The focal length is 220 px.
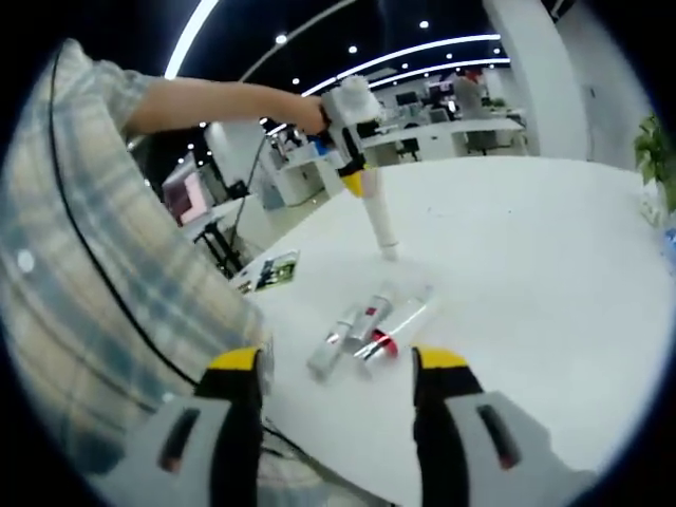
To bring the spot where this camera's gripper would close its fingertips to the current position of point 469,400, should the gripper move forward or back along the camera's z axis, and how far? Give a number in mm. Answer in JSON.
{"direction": "back", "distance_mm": 79}

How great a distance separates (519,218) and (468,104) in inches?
139.57

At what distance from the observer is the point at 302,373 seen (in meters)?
0.28

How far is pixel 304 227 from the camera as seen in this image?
0.78m

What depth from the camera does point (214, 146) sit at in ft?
13.49

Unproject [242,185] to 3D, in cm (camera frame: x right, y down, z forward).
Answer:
(-210.0, -145.1, 435.3)

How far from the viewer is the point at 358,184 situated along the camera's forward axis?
35.9cm

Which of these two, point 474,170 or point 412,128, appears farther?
point 412,128

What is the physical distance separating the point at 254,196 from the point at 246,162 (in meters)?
2.83

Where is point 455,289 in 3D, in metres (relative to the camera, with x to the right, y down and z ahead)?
(0.184, 0.060, 0.310)

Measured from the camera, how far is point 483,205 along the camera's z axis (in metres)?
0.48

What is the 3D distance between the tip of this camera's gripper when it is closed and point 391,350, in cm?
14.6

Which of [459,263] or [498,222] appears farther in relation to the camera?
[498,222]

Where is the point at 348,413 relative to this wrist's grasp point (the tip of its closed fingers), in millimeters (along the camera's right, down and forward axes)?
(0, 137, 84)

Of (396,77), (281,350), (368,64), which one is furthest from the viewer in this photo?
(396,77)

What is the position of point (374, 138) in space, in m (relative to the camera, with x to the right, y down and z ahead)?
(0.521, -1.649, 2.902)

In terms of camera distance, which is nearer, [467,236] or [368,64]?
[467,236]

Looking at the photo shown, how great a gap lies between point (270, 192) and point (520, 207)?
4.32m

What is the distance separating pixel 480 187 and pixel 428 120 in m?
3.78

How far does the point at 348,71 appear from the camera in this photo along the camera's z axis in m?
3.96

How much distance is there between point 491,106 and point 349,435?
5.38 m

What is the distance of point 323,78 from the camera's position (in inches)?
166.81

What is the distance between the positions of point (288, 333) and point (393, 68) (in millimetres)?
6627

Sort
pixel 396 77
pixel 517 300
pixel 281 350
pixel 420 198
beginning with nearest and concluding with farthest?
pixel 517 300 → pixel 281 350 → pixel 420 198 → pixel 396 77

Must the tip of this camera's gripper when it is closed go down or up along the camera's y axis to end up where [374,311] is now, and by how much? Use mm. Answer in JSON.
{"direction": "down", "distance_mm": 29}

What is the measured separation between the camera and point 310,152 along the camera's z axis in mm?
3190

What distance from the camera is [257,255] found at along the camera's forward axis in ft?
7.12
